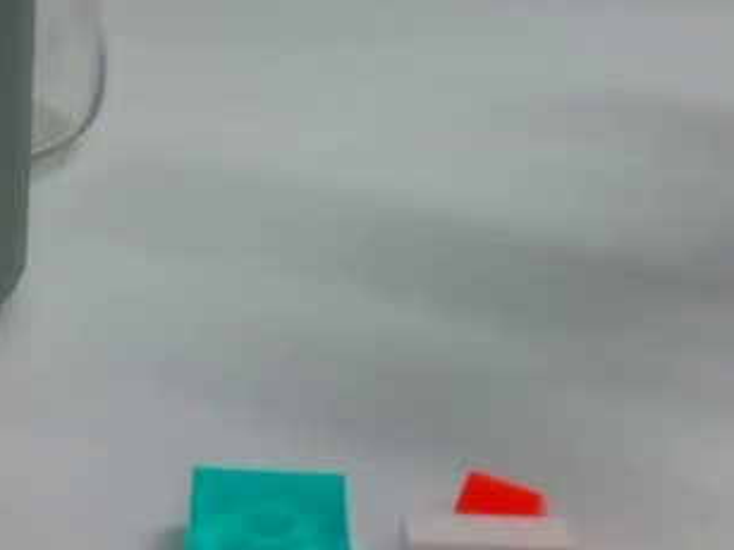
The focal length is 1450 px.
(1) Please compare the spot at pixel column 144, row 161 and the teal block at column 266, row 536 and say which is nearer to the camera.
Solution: the teal block at column 266, row 536
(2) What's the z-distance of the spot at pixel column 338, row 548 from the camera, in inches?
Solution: 11.1in
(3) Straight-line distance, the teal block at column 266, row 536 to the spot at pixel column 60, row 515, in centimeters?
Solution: 4.8cm
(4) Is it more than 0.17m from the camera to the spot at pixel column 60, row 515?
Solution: yes
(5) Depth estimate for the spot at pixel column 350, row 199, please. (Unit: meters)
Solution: 0.474m
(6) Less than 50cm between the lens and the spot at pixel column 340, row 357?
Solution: yes
